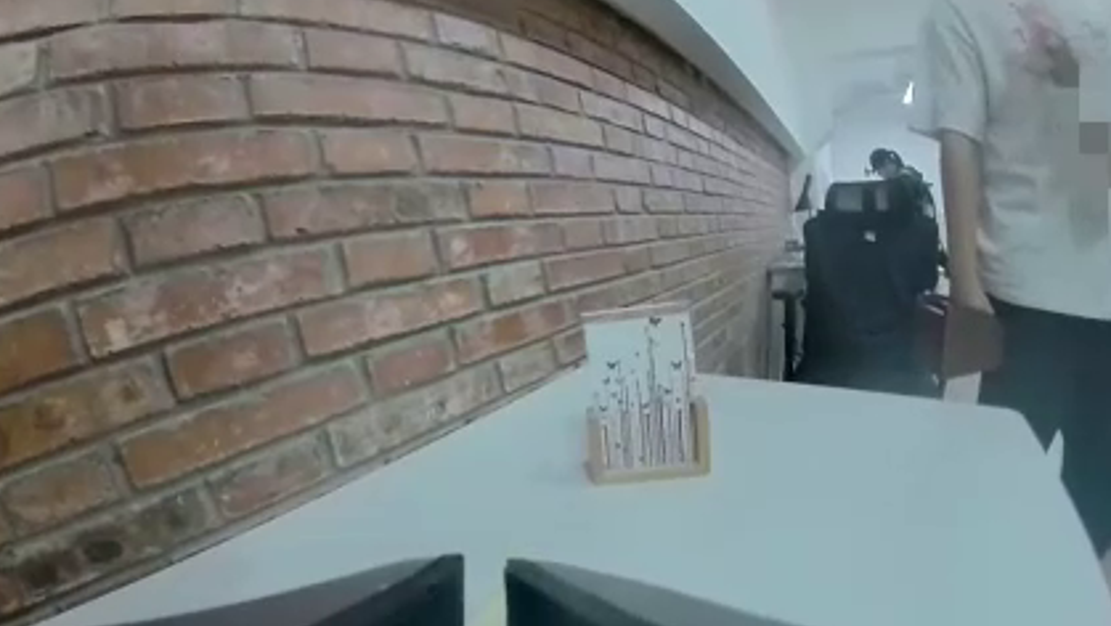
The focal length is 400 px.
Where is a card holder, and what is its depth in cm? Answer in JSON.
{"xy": [645, 401], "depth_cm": 32.5}
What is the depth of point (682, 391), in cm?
31.8
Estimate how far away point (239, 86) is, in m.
0.281
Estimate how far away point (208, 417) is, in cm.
30.0
